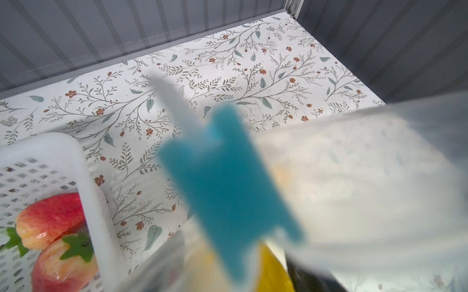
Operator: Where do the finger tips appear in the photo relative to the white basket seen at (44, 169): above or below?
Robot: The finger tips appear below the white basket seen at (44, 169) in the photo.
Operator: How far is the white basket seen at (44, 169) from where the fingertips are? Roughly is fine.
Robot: Close to 25 cm.
